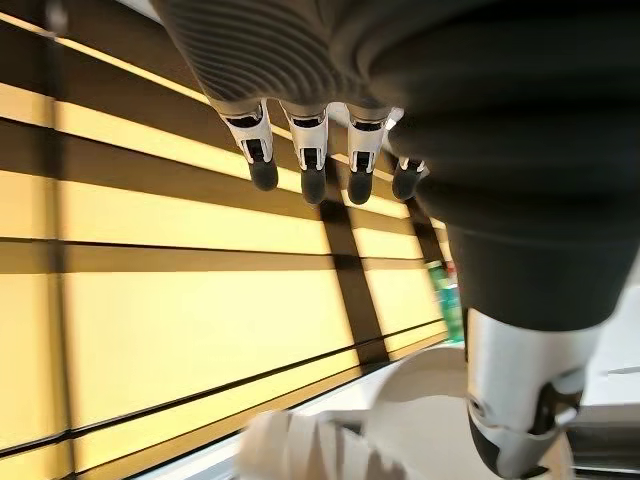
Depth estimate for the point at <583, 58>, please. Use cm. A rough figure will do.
5 cm from the camera.
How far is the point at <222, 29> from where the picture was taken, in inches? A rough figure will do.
Roughly 3 in.
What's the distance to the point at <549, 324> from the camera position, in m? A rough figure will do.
0.08 m, roughly.
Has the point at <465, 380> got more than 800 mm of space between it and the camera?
No
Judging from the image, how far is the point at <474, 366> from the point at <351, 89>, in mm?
About 99 mm, straight-line.
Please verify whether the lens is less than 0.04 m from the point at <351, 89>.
No
